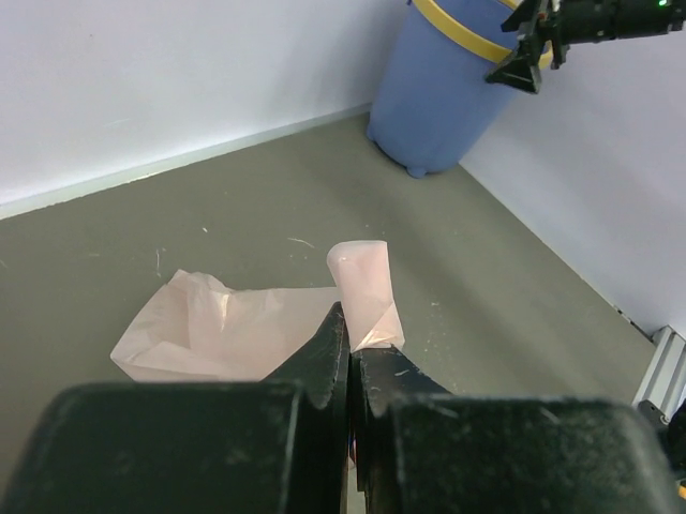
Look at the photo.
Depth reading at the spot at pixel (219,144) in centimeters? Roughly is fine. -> 68 cm.
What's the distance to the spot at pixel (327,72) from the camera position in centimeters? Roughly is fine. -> 75 cm.
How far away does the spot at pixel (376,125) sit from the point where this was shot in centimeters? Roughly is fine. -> 78 cm.
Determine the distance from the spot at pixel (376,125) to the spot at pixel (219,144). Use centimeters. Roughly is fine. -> 29 cm.
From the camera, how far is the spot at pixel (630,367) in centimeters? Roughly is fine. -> 70 cm.
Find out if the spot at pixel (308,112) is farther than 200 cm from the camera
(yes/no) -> No.
